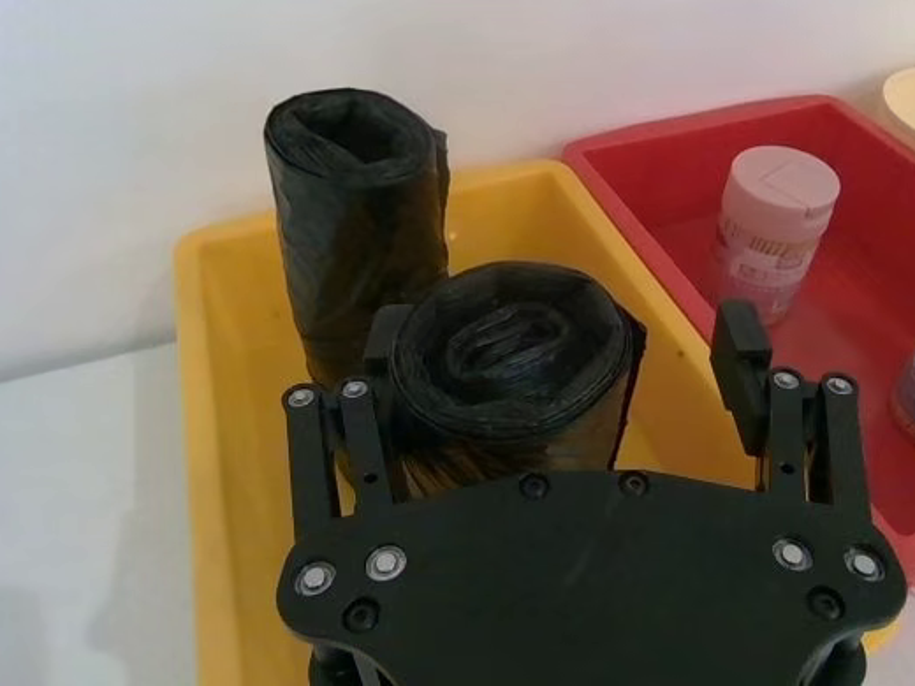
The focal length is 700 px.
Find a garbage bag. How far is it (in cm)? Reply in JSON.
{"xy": [358, 166], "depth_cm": 18.4}
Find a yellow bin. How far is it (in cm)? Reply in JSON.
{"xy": [530, 211], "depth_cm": 36.3}
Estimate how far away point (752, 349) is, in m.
0.157
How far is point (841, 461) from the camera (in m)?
0.136
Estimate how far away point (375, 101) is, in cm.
20.6
